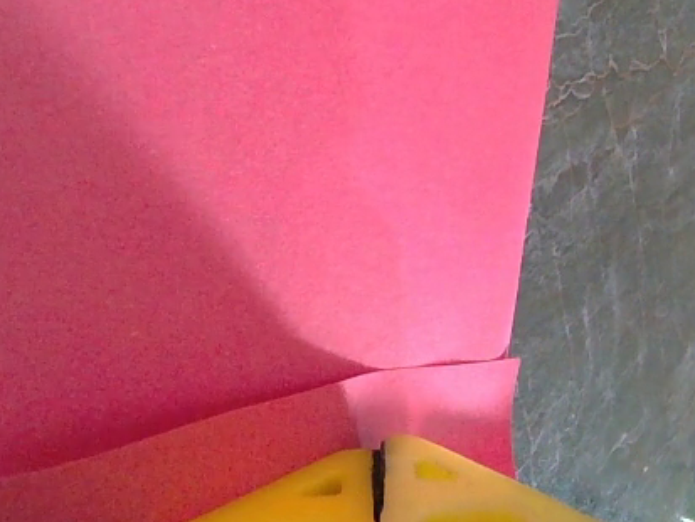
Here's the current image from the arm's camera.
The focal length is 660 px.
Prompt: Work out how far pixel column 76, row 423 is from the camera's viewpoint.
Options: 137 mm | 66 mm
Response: 66 mm

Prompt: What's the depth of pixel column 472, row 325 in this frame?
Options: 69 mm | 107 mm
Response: 107 mm

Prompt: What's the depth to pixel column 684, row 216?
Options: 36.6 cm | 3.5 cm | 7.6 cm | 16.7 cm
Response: 16.7 cm

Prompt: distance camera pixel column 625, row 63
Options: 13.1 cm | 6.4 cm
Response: 13.1 cm

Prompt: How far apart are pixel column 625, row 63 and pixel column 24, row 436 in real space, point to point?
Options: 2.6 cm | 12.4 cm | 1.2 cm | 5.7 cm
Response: 12.4 cm

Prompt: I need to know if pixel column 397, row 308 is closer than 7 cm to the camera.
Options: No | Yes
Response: No

